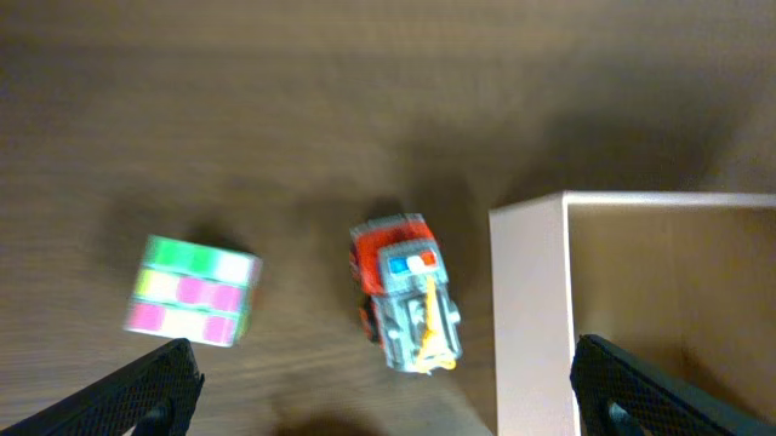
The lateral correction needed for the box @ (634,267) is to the right.
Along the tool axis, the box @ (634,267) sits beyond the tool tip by 0.232 metres.
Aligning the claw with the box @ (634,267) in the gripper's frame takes 0.224 metres to the right and 0.124 metres down.
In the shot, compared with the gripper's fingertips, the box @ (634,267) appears higher.
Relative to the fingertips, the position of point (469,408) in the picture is lower.
